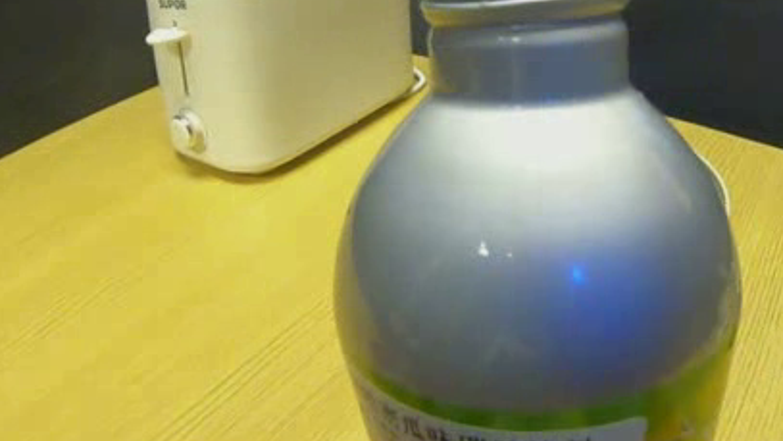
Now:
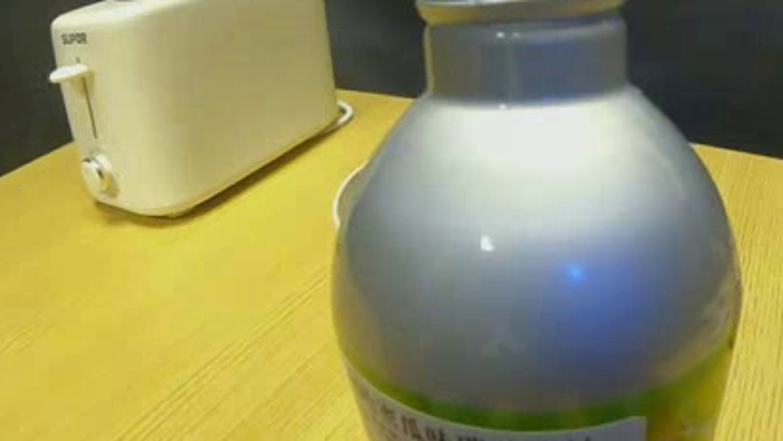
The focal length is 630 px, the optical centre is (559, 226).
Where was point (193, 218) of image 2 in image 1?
[278, 176]
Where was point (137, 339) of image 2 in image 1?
[227, 295]
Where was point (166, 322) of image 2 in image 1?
[256, 280]
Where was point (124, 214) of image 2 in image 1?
[210, 170]
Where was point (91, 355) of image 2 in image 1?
[181, 308]
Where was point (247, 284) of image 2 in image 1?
[333, 248]
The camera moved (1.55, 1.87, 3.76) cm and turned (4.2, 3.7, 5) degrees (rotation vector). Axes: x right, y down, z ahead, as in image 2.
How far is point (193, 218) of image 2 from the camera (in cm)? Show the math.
In image 1: (278, 176)
Lens distortion: too large to triangulate
Depth ≈ 39.4 cm
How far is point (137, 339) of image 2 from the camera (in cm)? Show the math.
In image 1: (227, 295)
Lens distortion: too large to triangulate
Depth ≈ 27.8 cm
